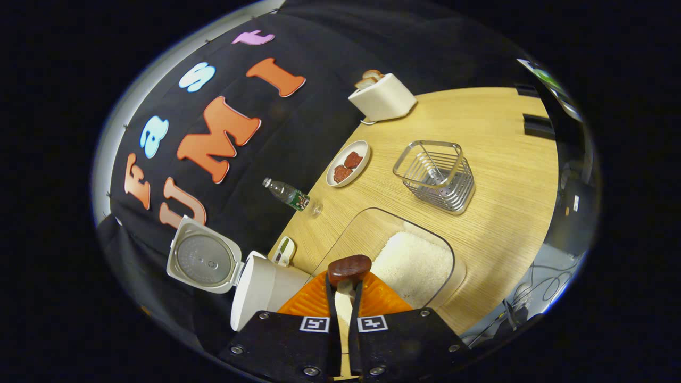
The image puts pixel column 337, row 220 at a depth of 0.47 m.
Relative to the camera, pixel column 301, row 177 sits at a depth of 0.77 m.
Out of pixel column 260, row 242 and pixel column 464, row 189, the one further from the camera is pixel column 260, row 242.
